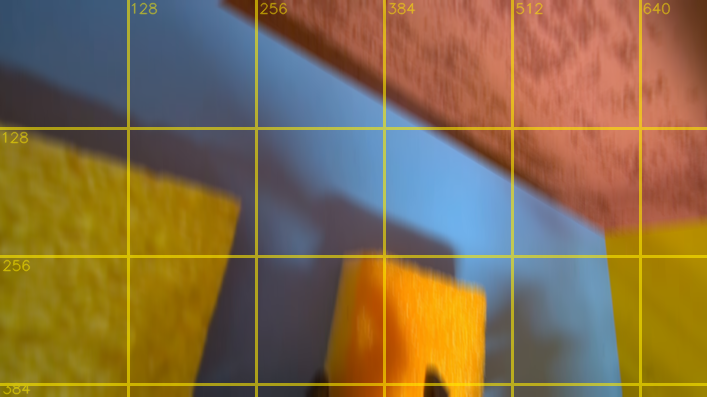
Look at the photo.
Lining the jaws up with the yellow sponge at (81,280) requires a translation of 64 mm left and 50 mm up.
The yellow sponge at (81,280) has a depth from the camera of 62 mm.
